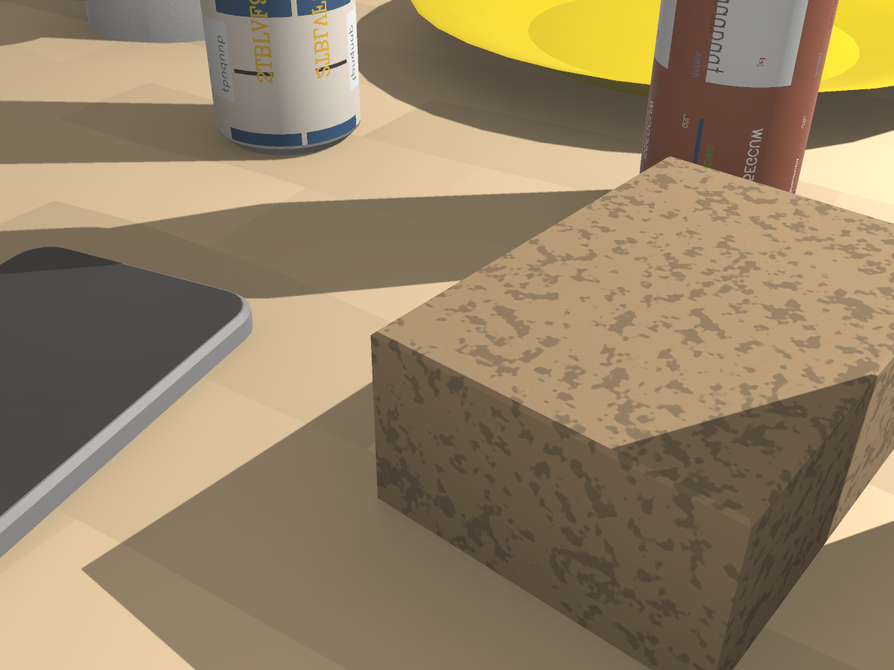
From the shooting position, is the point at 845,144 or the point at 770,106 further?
the point at 845,144

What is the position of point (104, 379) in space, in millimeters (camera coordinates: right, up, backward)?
(-78, -10, -222)

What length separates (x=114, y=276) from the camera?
260mm

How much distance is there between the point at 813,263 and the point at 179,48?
338mm

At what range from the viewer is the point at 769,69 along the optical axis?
259 millimetres

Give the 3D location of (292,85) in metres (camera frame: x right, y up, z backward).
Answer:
(-0.052, 0.084, -0.330)

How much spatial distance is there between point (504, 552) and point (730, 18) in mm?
156

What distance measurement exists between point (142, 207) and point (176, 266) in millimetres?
43

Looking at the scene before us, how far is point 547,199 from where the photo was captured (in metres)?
0.319

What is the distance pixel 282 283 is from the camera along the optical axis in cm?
27.4

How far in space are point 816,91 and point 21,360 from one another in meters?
0.220

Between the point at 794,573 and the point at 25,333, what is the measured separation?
0.593 feet

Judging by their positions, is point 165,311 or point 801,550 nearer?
point 801,550

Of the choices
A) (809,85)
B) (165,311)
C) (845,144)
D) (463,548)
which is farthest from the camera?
(845,144)

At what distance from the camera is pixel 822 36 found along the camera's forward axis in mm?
261

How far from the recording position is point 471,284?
0.192 m

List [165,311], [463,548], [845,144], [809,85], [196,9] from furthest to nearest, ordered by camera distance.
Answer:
[196,9], [845,144], [809,85], [165,311], [463,548]

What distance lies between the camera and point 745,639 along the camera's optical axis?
165 mm

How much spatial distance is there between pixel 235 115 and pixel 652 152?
0.478 ft

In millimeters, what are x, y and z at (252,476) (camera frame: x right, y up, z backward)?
(-41, -30, -207)

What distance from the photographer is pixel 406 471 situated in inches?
7.47

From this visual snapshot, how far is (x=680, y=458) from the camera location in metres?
0.149
